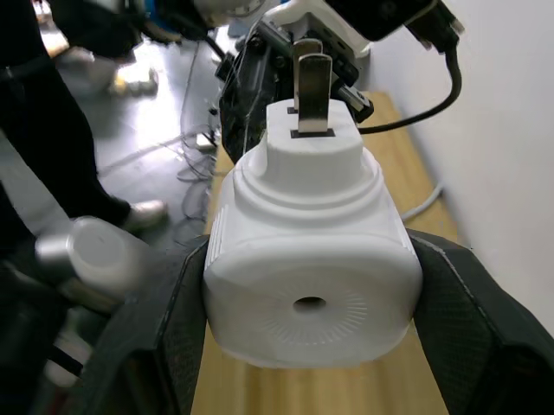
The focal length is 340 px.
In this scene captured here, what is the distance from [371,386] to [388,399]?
15mm

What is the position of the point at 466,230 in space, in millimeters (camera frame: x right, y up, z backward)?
(228, -30, -404)

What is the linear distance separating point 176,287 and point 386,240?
47 mm

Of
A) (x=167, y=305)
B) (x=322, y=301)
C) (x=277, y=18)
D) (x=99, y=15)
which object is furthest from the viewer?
(x=99, y=15)

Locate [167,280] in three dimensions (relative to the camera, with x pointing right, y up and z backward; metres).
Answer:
(-0.024, -0.016, -0.073)

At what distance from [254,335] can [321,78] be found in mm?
67

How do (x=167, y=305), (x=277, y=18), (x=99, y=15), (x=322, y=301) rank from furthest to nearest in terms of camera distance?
(x=99, y=15), (x=277, y=18), (x=322, y=301), (x=167, y=305)

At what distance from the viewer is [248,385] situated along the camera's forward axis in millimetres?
268

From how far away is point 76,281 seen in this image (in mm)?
331

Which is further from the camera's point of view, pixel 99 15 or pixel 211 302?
pixel 99 15

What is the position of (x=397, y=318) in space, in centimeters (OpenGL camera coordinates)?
(3.1, -2.9, -8.7)

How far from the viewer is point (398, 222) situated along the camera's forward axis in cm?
8.5

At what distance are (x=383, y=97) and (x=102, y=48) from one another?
0.475 meters

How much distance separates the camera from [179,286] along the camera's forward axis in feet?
0.233

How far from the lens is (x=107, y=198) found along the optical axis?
1019 millimetres

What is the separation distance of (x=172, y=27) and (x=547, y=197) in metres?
0.355

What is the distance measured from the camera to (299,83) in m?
0.079

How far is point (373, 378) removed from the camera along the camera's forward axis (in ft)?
0.901

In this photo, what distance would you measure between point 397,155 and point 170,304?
47.3 centimetres

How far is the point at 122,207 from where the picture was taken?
109.0cm

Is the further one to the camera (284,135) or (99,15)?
(99,15)

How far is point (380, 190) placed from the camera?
8.6cm
